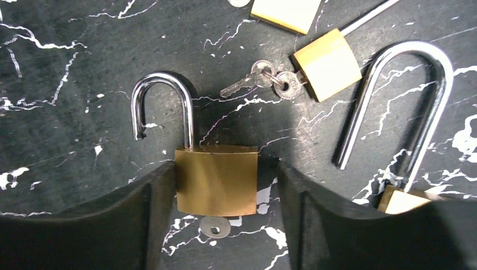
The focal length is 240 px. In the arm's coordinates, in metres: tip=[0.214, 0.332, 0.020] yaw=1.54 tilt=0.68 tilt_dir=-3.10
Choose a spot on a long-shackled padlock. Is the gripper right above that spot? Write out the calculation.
Long-shackled padlock: at (216, 168)
Going straight down, the gripper lands at: (226, 166)
Error right in the image ≈ -0.004 m
Error up in the image ≈ 0.003 m
Image right, in the arm's axes = (cos(yaw), sin(yaw)) = (cos(1.54), sin(1.54)) = (0.031, 1.000)
Image up, in the arm's axes = (-sin(yaw), cos(yaw)) = (-1.000, 0.031)
Move = error right * image right + error up * image up = -0.004 * (0.031, 1.000) + 0.003 * (-1.000, 0.031) = (-0.003, -0.004) m
New position = tip + move = (0.214, 0.332) + (-0.003, -0.004) = (0.211, 0.328) m
Distance to move = sqrt((-0.003)^2 + (-0.004)^2) = 0.005 m
Lined up (within 0.02 m)? 0.005 < 0.02, so yes
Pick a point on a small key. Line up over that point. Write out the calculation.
Small key: at (255, 78)
Going straight down, the gripper lands at: (226, 166)
Error right in the image ≈ 0.017 m
Error up in the image ≈ 0.052 m
Image right, in the arm's axes = (cos(yaw), sin(yaw)) = (cos(1.54), sin(1.54)) = (0.031, 1.000)
Image up, in the arm's axes = (-sin(yaw), cos(yaw)) = (-1.000, 0.031)
Move = error right * image right + error up * image up = 0.017 * (0.031, 1.000) + 0.052 * (-1.000, 0.031) = (-0.051, 0.019) m
New position = tip + move = (0.214, 0.332) + (-0.051, 0.019) = (0.163, 0.351) m
Distance to move = sqrt((-0.051)^2 + 0.019^2) = 0.054 m
Already lined up (within 0.02 m)? 0.054 >= 0.02, so no
